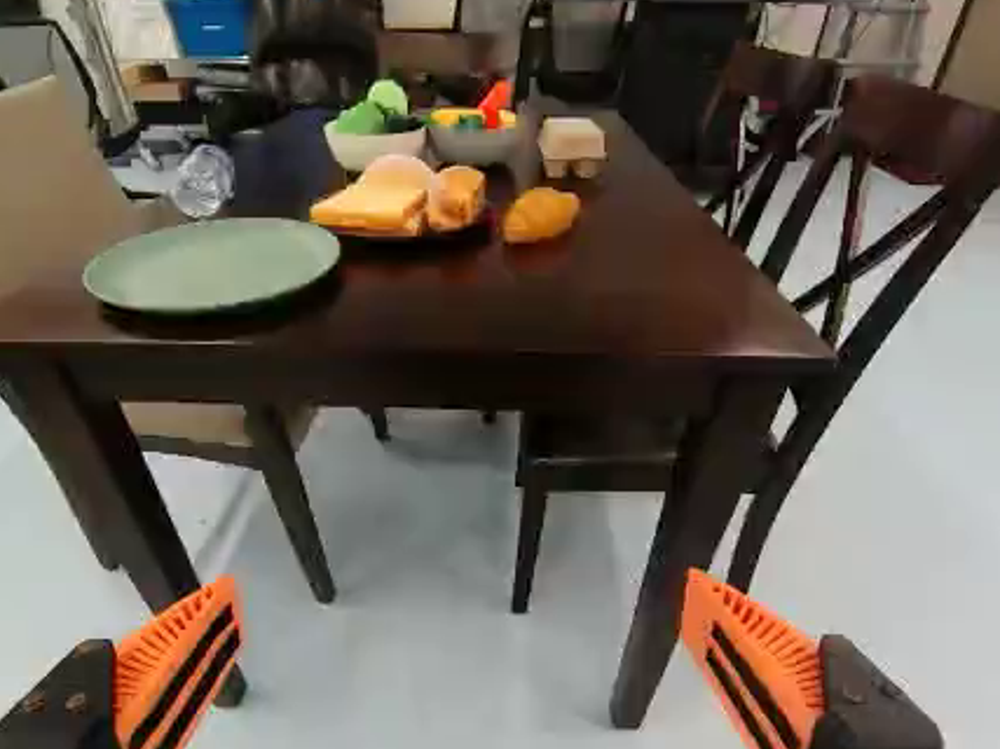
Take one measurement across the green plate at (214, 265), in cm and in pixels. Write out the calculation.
Real size ≈ 23.8 cm
Endpoints: (87, 287), (339, 245)
Apparent size = √((339 − 87)² + (287 − 245)²) = 255 px
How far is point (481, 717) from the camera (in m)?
0.897
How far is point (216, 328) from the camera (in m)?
0.485
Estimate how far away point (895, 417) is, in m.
1.524
